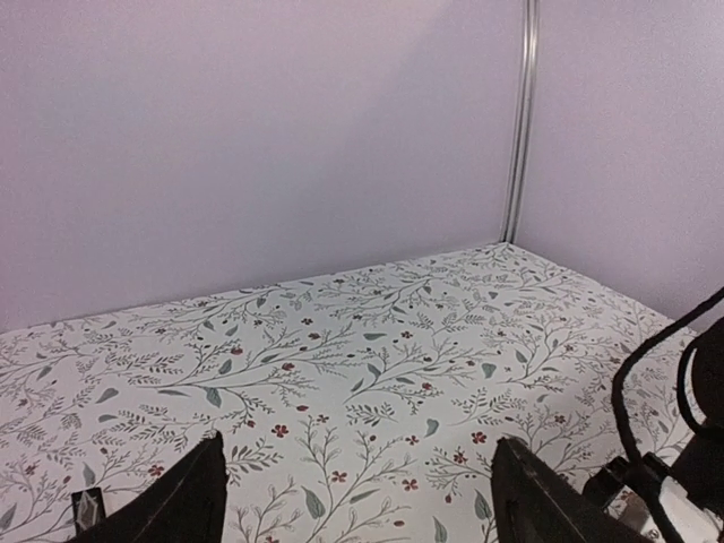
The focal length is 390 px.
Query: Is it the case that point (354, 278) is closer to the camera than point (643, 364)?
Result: No
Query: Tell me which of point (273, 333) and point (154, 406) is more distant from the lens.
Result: point (273, 333)
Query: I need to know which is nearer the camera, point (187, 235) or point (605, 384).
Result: point (605, 384)
